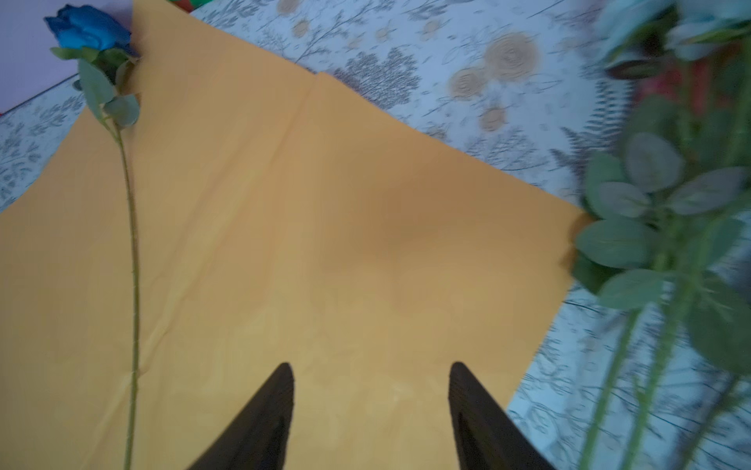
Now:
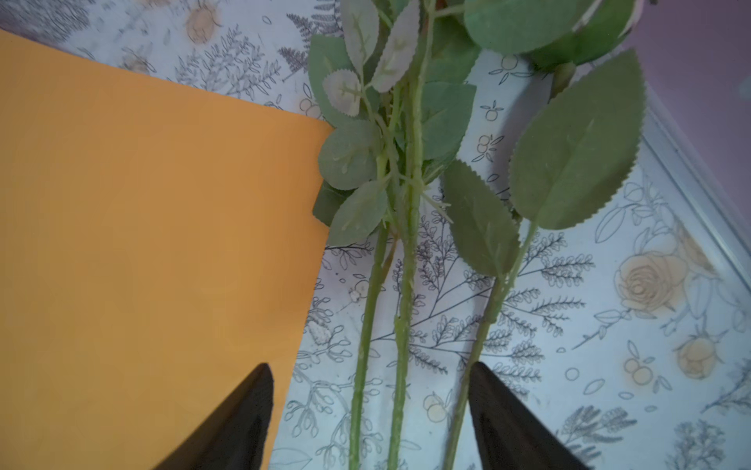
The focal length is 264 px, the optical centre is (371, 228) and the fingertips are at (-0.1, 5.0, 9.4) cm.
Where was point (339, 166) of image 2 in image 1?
[604, 247]
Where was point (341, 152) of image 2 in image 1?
[608, 238]
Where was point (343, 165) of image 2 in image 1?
[609, 248]
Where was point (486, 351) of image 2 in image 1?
[708, 436]
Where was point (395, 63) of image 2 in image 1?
[701, 199]
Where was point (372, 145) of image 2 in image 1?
[652, 244]
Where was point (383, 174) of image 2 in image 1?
[663, 268]
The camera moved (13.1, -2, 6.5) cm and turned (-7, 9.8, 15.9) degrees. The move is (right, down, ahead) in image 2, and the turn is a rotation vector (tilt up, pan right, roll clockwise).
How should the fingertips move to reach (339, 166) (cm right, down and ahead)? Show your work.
Match in image 1: (604, 247)
Lens distortion: small
Without the rotation = (604, 247) rotated by (7, -9.8, -15.9) degrees = (529, 163)
Parallax in x = 529 − 339 = 190 px
Pixels from centre = 529 − 371 = 158 px
Depth = (focal length × move right − pixels from centre × move ahead) ÷ parallax = (264 × 13.1 − 158 × 6.5) ÷ 190 = (3458.4 − 1027) ÷ 190 = 2431.4 ÷ 190 = 12.8 cm
Right of the camera ≈ -1.5 cm
Down from the camera ≈ -2.8 cm
From the fingertips = (right, down, depth) − fingertips = (-1.5, -2.8, 12.8) − (-0.1, 5.0, 9.4) = (-1.4, -7.8, 3.4) cm
If I closed now, would that point be between the fingertips? no
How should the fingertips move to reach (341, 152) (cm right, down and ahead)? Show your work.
Match in image 1: (608, 238)
Lens distortion: small
Without the rotation = (608, 238) rotated by (7, -9.8, -15.9) degrees = (530, 154)
Parallax in x = 530 − 341 = 189 px
Pixels from centre = 530 − 371 = 159 px
Depth = (focal length × move right − pixels from centre × move ahead) ÷ parallax = (264 × 13.1 − 159 × 6.5) ÷ 189 = (3458.4 − 1033.5) ÷ 189 = 2424.9 ÷ 189 = 12.8 cm
Right of the camera ≈ -1.5 cm
Down from the camera ≈ -3.5 cm
From the fingertips = (right, down, depth) − fingertips = (-1.5, -3.5, 12.8) − (-0.1, 5.0, 9.4) = (-1.4, -8.5, 3.4) cm
If I closed now, would that point be between the fingertips? no
